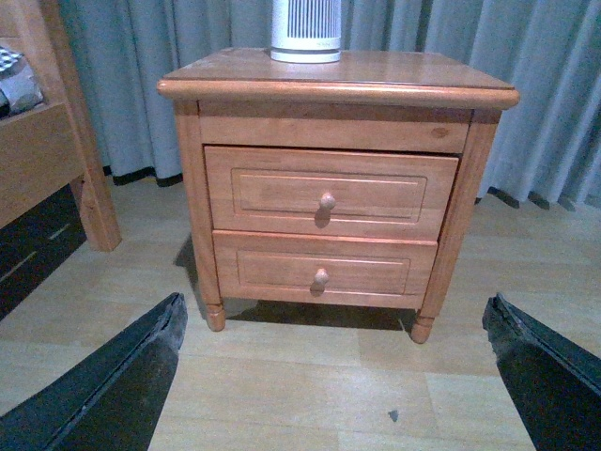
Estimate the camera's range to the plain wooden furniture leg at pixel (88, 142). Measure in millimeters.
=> 822mm or so.
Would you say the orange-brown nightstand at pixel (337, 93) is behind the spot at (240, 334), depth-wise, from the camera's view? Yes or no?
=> No.
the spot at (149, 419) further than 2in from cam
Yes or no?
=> Yes.
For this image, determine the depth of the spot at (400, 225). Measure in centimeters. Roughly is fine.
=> Close to 58cm.
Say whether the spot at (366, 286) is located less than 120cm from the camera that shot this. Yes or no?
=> Yes.
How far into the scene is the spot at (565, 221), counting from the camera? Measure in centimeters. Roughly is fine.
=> The depth is 115cm.
